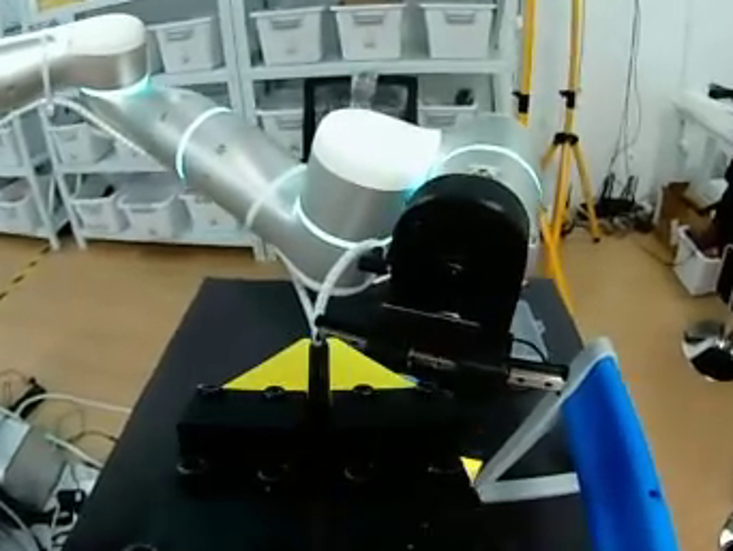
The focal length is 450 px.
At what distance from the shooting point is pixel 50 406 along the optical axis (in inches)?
55.10

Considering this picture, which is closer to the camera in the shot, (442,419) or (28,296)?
(442,419)

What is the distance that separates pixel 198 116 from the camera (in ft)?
1.474

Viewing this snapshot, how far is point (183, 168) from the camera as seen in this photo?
0.459 metres

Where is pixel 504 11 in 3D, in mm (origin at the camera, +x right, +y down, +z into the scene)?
(628, -1092, 1640)

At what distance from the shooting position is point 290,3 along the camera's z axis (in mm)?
1857

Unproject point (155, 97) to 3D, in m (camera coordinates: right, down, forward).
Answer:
(-0.250, -0.203, 0.463)

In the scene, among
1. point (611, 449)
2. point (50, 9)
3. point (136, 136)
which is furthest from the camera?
point (50, 9)

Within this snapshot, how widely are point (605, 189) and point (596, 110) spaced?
49.6 cm

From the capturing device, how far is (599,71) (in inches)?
80.14

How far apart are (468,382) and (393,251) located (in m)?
0.076

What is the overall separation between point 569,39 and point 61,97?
2269mm

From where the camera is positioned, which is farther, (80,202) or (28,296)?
(80,202)

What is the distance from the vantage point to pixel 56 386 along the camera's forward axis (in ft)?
4.865

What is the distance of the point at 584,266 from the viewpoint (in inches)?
82.97

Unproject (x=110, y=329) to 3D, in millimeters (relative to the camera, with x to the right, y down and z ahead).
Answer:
(-1124, 289, 1792)

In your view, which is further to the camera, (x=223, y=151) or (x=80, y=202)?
(x=80, y=202)

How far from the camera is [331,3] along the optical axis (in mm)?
1848

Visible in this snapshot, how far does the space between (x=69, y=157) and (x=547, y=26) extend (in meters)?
2.576

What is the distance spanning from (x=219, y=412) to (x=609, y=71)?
2613 millimetres

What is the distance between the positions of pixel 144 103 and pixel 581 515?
2.396ft

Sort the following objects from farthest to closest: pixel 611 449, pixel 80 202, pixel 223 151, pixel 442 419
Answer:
pixel 80 202
pixel 223 151
pixel 611 449
pixel 442 419

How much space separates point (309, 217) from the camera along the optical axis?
1.307 ft
